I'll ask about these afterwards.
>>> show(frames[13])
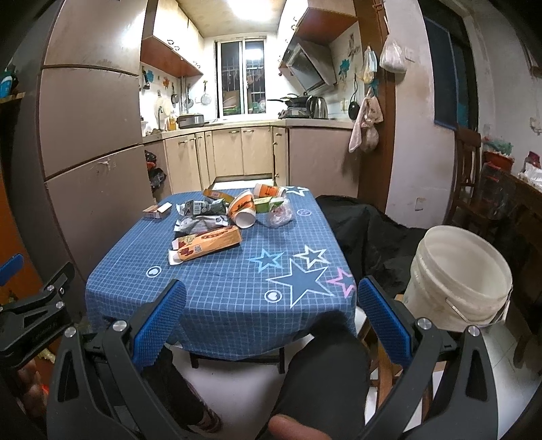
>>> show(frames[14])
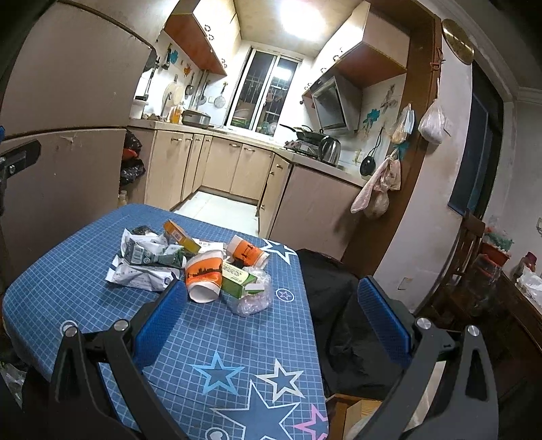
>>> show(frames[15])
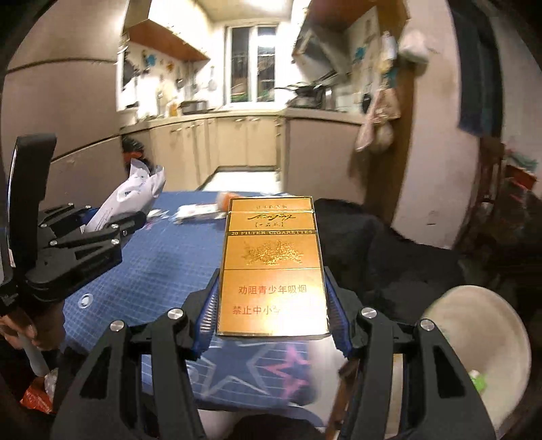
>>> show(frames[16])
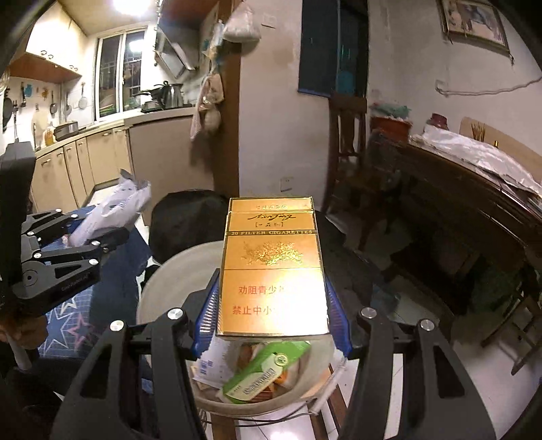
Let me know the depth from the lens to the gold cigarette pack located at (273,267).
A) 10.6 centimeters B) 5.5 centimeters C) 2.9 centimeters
A) 10.6 centimeters
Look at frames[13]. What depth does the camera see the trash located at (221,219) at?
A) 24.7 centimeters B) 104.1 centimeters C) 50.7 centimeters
C) 50.7 centimeters
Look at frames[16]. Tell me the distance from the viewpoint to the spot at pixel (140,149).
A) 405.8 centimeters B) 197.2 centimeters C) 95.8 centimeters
C) 95.8 centimeters
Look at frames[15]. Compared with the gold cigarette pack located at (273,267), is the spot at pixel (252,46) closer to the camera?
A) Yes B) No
B) No
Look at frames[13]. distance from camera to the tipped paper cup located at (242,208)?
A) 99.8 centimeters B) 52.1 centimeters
B) 52.1 centimeters
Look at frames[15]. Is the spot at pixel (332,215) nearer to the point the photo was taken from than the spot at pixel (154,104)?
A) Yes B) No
A) Yes
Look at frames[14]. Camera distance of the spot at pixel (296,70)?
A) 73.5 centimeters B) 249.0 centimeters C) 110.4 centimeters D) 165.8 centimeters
B) 249.0 centimeters
